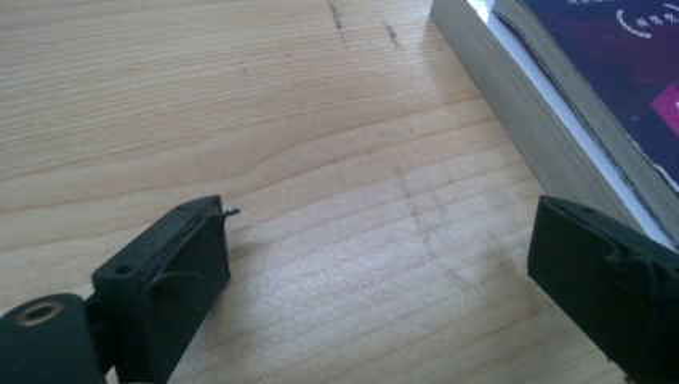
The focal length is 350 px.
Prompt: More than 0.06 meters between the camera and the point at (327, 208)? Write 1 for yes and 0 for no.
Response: 1

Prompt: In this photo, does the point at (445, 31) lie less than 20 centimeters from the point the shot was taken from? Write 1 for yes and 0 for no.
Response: 1

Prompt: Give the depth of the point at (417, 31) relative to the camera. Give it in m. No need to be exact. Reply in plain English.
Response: The camera is separated from the point at (417, 31) by 0.15 meters.

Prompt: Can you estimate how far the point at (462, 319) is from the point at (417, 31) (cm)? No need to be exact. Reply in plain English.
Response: The point at (417, 31) and the point at (462, 319) sit about 12 centimeters from each other.

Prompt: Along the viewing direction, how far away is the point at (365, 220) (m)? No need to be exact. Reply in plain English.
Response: The z-distance from the camera to the point at (365, 220) is 0.11 meters.

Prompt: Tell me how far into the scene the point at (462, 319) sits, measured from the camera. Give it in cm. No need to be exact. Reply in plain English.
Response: In camera coordinates, the point at (462, 319) has a depth of 10 centimeters.

